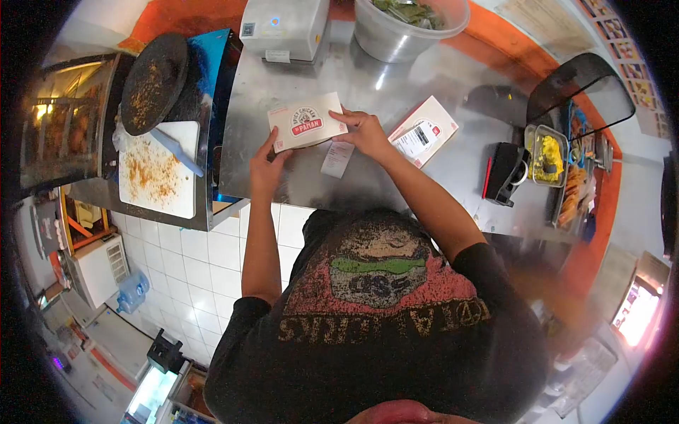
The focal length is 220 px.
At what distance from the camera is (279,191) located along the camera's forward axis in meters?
0.562

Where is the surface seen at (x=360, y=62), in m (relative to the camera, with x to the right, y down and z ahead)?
(0.051, -0.476, 0.604)

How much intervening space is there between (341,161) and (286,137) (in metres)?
0.152

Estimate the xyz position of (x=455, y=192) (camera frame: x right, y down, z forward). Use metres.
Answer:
(1.089, -0.136, 1.962)

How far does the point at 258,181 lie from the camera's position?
0.447 meters

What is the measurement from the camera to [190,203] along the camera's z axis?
55.3 cm

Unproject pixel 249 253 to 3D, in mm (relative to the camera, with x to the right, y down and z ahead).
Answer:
(-208, 102, 434)

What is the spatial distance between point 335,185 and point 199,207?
0.428 meters

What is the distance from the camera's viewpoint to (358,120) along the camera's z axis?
436mm

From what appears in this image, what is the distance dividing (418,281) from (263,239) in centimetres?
33.1

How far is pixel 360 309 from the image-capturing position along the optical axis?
0.211 meters

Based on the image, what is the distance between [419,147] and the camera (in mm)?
484

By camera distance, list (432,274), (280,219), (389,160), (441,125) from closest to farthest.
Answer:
(432,274)
(389,160)
(441,125)
(280,219)

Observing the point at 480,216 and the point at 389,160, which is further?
the point at 480,216

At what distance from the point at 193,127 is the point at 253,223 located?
37.8cm

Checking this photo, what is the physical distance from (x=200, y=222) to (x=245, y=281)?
0.305m

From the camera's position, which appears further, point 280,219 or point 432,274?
point 280,219

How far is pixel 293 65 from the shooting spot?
0.513m

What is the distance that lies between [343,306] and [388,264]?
0.276ft

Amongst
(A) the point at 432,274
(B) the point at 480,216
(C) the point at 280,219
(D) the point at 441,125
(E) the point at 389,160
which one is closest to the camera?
(A) the point at 432,274

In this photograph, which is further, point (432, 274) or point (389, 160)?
point (389, 160)

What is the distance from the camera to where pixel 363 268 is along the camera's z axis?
0.881ft

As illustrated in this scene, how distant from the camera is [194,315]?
1.716 meters
